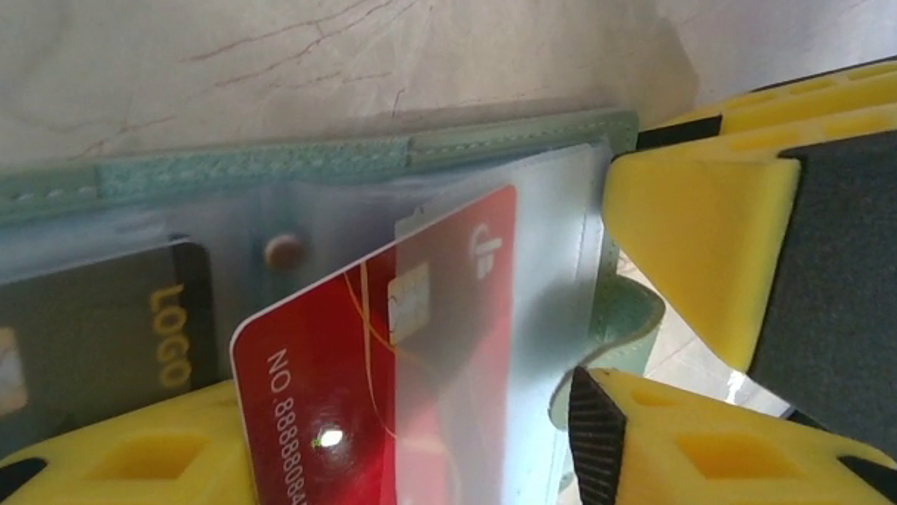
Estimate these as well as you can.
**If the column index for the dark card marked LOGO seen at (105,341) were accidentally copied from the red credit card seen at (415,384), would it be too small or too large, with columns numbered left to right?**
too large

**In a copy of this image mirrored left-to-right, is the dark card marked LOGO seen at (105,341) to the left or right of the red credit card seen at (415,384)?**
right

**Which side edge of the frame is the holder seen at (267,176) closest to: left or right?**
left

**If a hook dragged the holder seen at (267,176) horizontally until it reached the nearer side edge of the picture, would it move left or right?**
left

